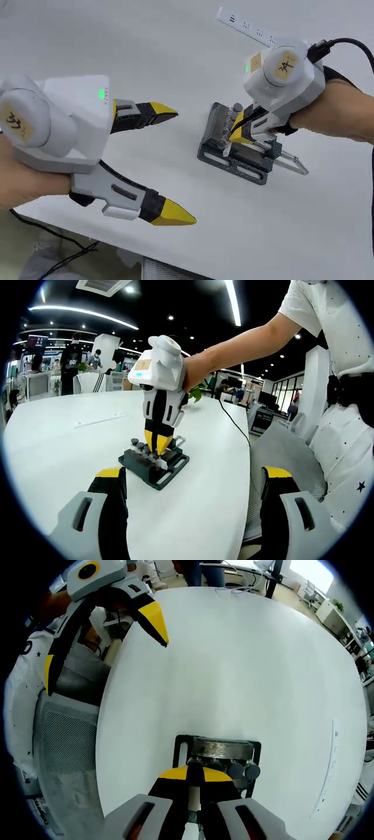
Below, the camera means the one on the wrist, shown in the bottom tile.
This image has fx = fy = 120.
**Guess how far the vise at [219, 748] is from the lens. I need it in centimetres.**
14.2 centimetres

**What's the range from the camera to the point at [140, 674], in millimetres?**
221 millimetres

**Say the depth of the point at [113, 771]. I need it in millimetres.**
187 millimetres

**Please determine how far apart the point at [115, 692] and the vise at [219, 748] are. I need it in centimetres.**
22.0 centimetres

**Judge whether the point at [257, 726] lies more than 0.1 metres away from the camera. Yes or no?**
yes

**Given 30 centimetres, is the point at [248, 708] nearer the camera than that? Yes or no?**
yes

